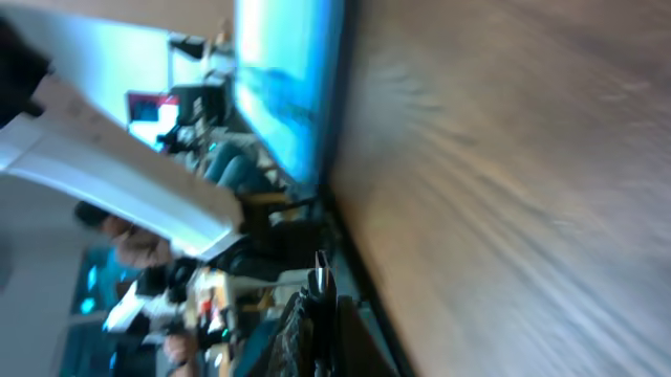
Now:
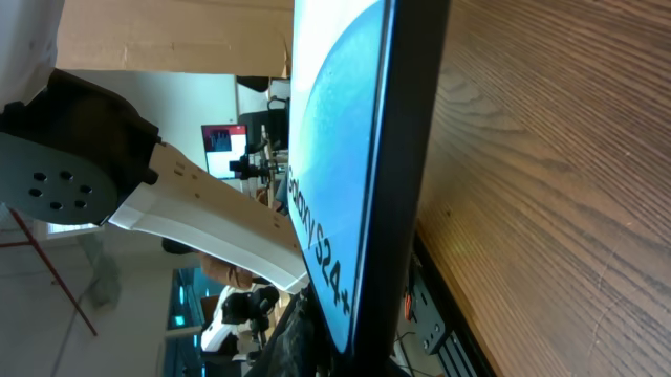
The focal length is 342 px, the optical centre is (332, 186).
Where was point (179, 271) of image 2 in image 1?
[90, 253]
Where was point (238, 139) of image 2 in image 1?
[168, 110]
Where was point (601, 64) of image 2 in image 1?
[509, 48]
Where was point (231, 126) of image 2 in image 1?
[161, 96]
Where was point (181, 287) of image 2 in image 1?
[92, 270]
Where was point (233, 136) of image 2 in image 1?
[162, 106]
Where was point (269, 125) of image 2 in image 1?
[206, 99]
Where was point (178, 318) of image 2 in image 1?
[86, 303]
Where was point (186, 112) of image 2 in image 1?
[109, 74]
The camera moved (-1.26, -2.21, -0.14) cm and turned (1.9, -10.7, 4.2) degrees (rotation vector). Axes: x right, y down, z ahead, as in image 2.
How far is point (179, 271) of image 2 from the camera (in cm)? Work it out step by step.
In image 1: (90, 253)
Lens distortion: small
Without the rotation = (90, 253) rotated by (-1.9, 10.7, -4.2) degrees = (179, 271)
Parallax in x = 179 - 179 = 0 px, too small to triangulate
Depth ~ 462.0 cm
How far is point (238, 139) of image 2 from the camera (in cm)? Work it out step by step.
In image 1: (168, 110)
Lens distortion: small
Without the rotation = (168, 110) rotated by (-1.9, 10.7, -4.2) degrees = (237, 136)
Parallax in y = 136 - 139 = -3 px, too small to triangulate
Depth ~ 304.9 cm
